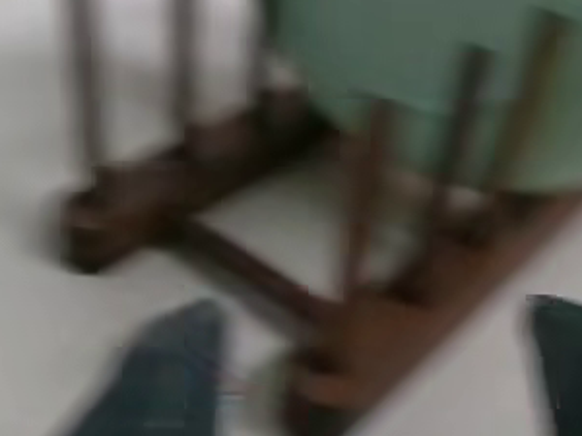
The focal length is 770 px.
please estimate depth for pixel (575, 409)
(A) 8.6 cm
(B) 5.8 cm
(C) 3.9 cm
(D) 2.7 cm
A
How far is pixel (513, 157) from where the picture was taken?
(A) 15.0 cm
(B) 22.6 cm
B
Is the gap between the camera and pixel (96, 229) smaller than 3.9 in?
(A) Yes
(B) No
B
